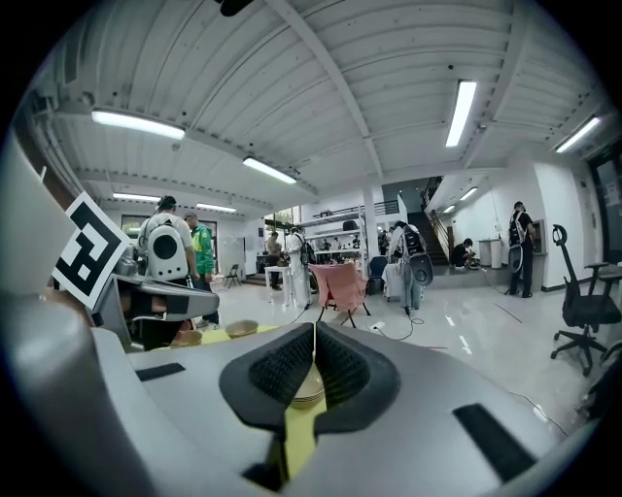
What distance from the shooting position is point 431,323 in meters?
1.484

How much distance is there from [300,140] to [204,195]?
9.884ft

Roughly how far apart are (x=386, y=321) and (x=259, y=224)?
17.783ft

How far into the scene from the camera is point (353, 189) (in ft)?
12.211

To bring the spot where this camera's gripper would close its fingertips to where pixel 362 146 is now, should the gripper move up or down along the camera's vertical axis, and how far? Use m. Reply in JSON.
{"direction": "up", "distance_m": 2.036}

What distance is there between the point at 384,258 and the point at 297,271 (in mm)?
1944

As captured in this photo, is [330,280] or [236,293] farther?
[236,293]

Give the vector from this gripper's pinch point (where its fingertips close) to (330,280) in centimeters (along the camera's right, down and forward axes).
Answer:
(21.3, 28.8, 162.7)

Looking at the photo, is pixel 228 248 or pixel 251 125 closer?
pixel 251 125

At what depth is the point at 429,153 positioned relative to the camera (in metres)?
2.309

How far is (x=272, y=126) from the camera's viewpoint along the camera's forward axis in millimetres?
1792

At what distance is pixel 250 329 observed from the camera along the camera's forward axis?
0.482 m

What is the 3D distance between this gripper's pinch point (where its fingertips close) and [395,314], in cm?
237.2

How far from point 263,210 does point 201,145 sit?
341.2 centimetres

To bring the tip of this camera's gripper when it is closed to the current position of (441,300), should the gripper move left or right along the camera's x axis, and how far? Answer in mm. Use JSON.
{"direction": "right", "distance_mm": 2316}

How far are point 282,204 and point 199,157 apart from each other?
3.020m

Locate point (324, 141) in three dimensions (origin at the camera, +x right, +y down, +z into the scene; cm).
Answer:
(18.2, -193.3, 222.2)

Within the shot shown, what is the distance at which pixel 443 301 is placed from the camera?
80.12 inches

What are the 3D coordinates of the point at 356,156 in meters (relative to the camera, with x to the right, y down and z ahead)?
(0.880, -1.971, 2.688)

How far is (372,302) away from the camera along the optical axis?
2.582m

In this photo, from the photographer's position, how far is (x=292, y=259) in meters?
2.759

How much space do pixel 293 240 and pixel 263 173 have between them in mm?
1819

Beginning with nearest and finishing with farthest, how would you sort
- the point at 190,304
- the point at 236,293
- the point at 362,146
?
the point at 190,304
the point at 362,146
the point at 236,293

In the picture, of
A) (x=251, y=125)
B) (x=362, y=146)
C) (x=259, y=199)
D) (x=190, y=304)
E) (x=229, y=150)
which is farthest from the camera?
(x=259, y=199)

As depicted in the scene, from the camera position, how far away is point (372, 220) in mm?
3466

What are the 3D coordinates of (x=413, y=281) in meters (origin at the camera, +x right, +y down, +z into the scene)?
(1.544, 0.456, 2.009)
